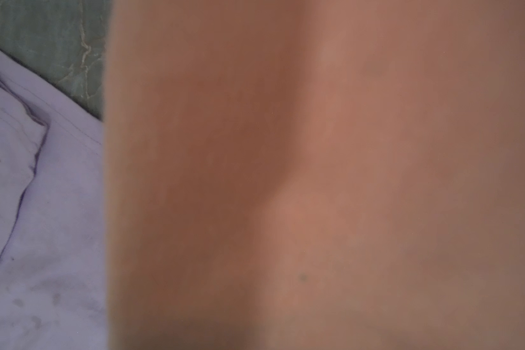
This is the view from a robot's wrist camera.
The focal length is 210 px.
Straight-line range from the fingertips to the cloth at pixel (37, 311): 17cm.
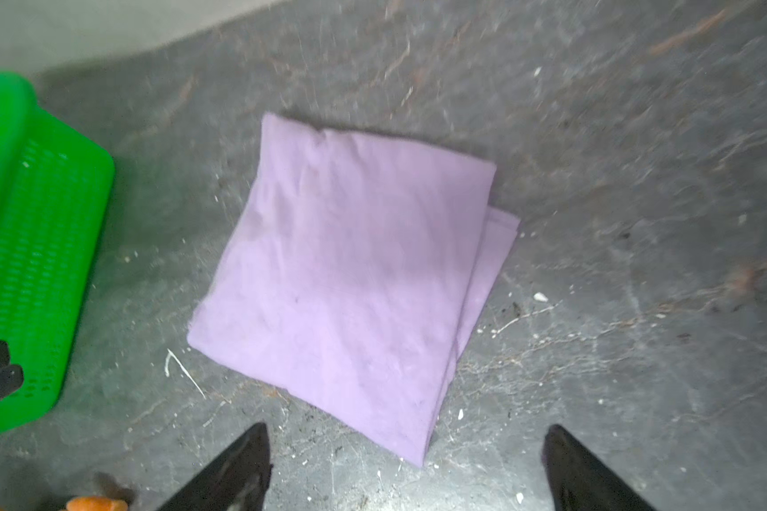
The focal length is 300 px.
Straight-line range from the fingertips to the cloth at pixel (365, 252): 18cm.
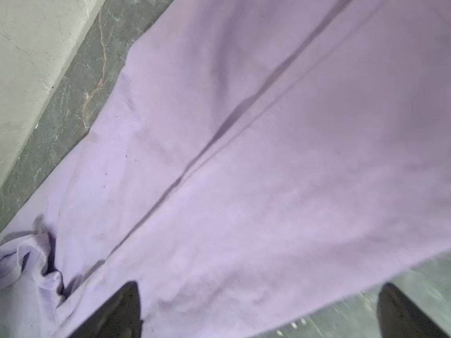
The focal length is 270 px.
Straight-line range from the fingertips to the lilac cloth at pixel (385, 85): 11cm.
